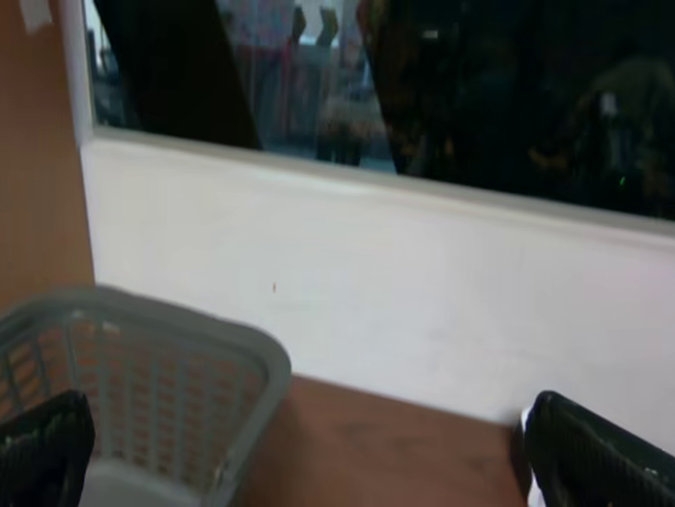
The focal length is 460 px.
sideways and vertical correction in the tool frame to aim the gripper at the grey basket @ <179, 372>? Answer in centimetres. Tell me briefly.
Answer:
It's 13.9 cm to the left and 26.5 cm down.
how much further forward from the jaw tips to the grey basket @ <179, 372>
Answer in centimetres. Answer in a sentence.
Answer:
In the pointing direction, the distance still to close between the jaws and the grey basket @ <179, 372> is 32.1 cm.
